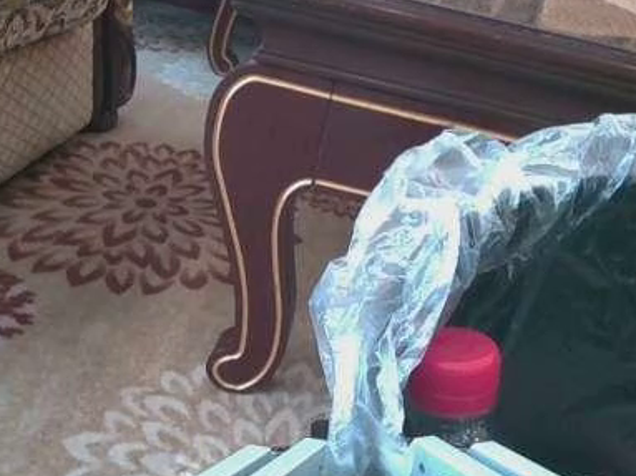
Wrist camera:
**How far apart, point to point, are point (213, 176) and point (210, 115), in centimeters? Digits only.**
6.6

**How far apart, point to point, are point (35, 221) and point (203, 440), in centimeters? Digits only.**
55.9

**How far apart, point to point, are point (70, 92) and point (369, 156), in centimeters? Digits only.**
82.4

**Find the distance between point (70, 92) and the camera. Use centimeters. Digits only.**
127.4

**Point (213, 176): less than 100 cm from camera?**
Yep

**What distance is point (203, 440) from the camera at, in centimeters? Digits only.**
76.3

